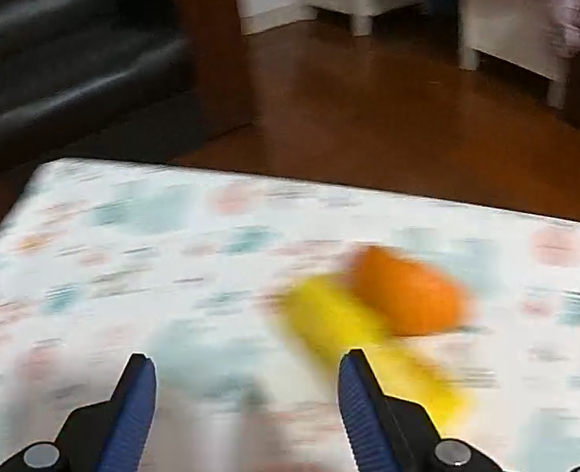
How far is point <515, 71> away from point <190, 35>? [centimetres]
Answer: About 109.4 cm, straight-line.
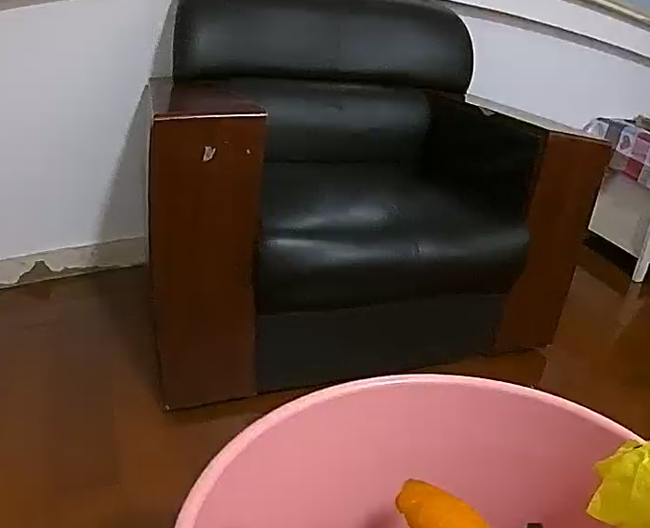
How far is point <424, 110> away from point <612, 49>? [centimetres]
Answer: About 93.0 cm, straight-line.
